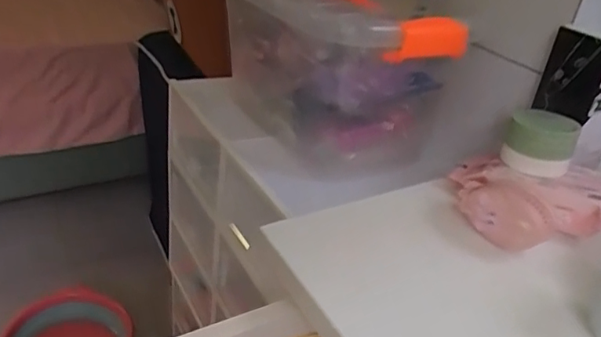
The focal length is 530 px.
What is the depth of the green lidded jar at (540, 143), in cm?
53.4
